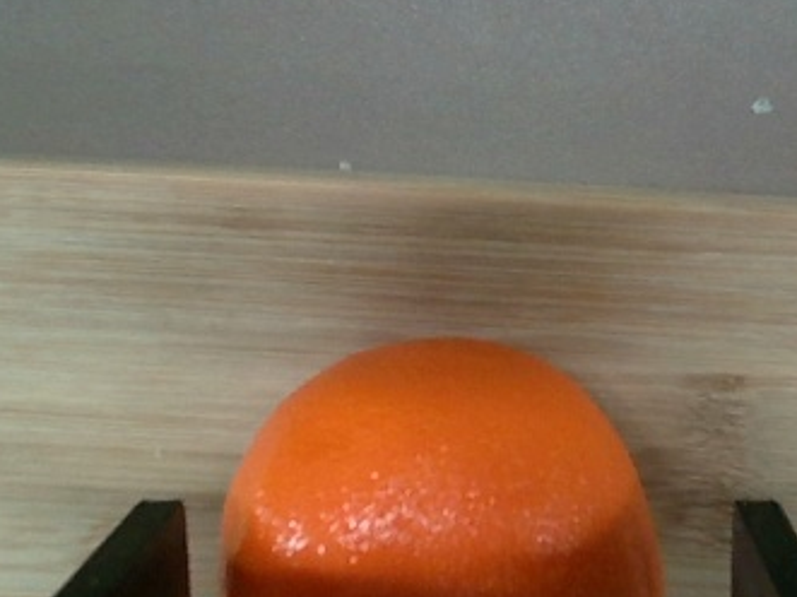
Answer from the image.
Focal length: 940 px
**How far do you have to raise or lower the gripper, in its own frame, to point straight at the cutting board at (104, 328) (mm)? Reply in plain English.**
For the arm to point straight at the cutting board at (104, 328), its up/down shift in the gripper frame is 28 mm up.

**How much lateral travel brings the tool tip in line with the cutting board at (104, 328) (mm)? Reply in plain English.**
Relative to the jaws, the side-to-side position of the cutting board at (104, 328) is 74 mm left.

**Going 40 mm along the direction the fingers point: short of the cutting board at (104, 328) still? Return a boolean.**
false

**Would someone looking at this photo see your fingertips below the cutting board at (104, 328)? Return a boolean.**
True.

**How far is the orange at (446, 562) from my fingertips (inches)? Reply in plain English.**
Distance from the claw tips to the orange at (446, 562) is estimated at 1 in.

